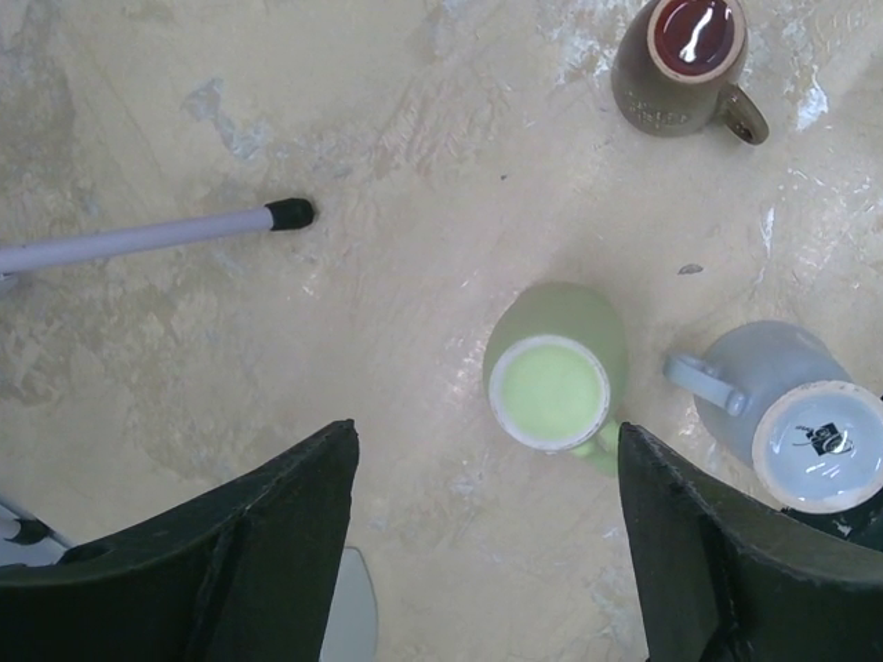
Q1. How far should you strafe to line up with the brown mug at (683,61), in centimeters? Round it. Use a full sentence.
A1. The side-to-side move that centers the gripper on the brown mug at (683,61) is 8 cm right.

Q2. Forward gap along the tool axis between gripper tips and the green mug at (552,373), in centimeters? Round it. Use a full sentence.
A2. The green mug at (552,373) lies ahead of the gripper tips, along the gripper axis, by 9 cm.

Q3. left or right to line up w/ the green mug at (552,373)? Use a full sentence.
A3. To reach the green mug at (552,373), the hand has to go right.

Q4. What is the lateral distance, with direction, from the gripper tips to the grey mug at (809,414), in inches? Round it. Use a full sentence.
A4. To be in line with the grey mug at (809,414), the fingertips should slide 6 in right.

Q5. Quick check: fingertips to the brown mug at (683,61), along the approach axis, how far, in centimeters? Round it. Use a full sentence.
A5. The approach-axis offset between the TCP and the brown mug at (683,61) is 18 cm.

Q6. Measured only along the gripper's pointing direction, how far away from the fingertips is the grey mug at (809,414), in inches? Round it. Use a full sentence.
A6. The grey mug at (809,414) lies ahead of the gripper tips, along the gripper axis, by 3 in.

